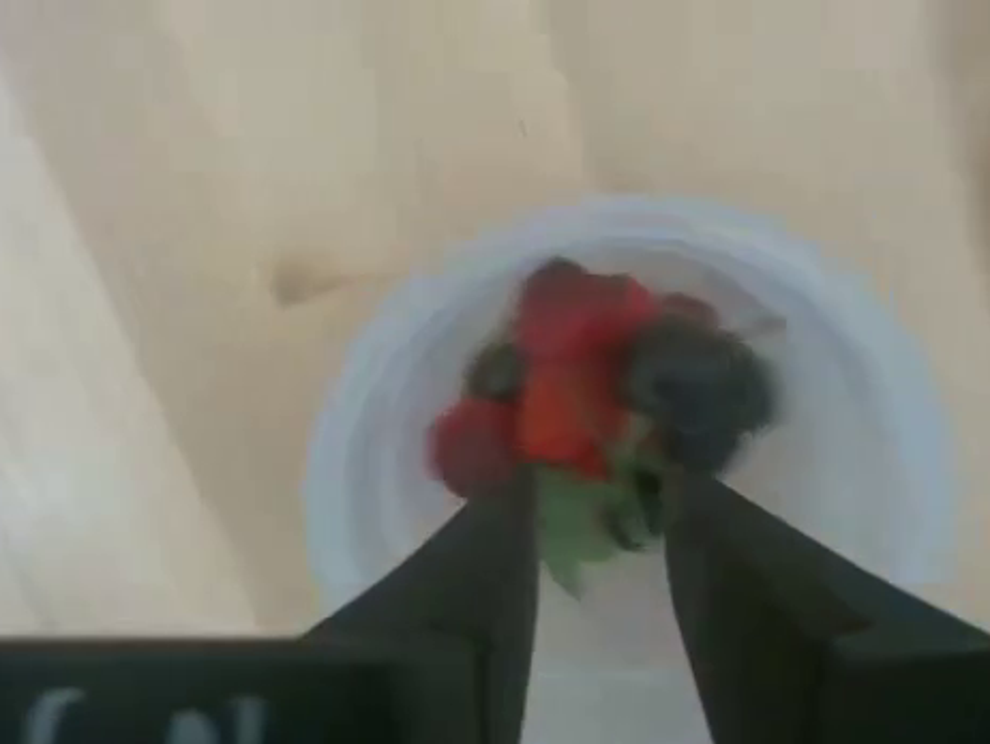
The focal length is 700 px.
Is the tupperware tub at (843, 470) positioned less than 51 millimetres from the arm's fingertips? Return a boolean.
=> False
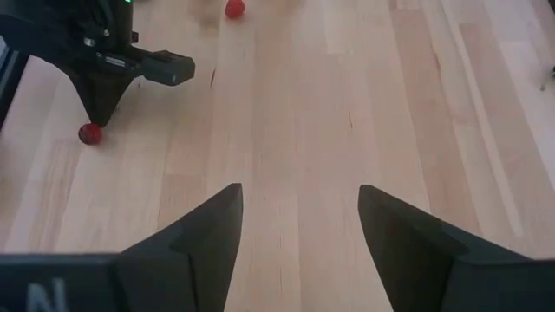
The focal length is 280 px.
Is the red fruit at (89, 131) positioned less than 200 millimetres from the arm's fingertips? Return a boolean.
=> False
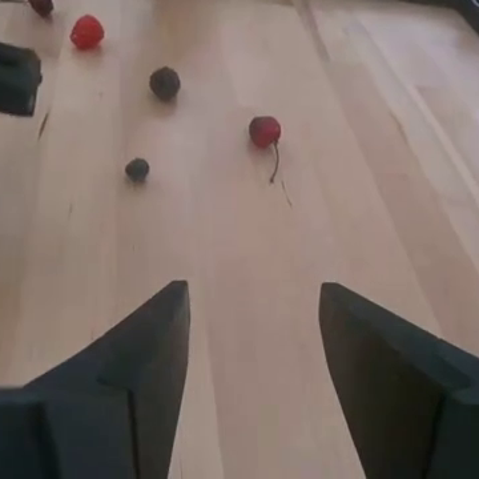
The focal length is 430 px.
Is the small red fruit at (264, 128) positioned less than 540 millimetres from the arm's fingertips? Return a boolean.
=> True
